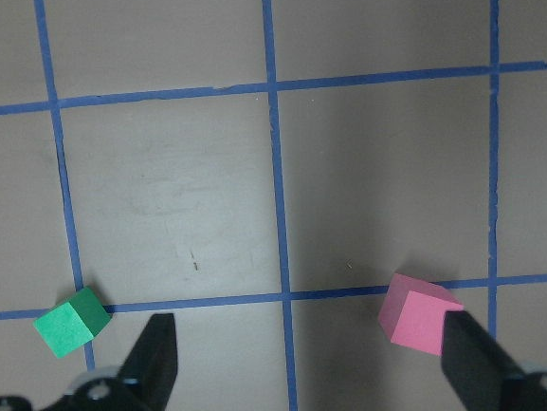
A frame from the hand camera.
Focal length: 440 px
1. the depth at the spot at (x=63, y=387), in inches? Just the number.
21
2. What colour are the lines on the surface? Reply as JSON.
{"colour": "blue"}
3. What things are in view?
Two coloured blocks, blue lines on a grey surface, and dark gripper fingers are in view.
4. What's the distance between the pink cube at pixel (x=420, y=313) and the spot at (x=147, y=252), in inches? Just the number.
12
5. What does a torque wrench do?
It tightens a fastener to a chosen torque.
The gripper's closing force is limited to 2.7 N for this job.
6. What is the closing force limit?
The closing force is limited to 2.7 N.
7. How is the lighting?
Soft and fairly dim
8. What distance is the pink cube at pixel (x=420, y=313) from the camera at, in inches? Just the number.
18
